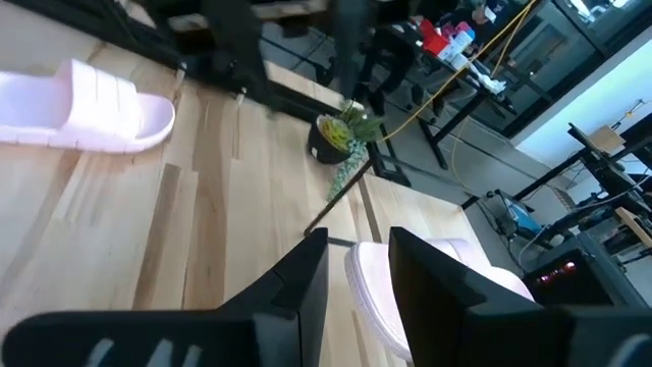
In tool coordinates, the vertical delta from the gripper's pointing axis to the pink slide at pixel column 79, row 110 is 6 millimeters up.
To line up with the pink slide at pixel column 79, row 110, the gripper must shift left.
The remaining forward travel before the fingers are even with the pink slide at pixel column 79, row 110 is 260 millimeters.
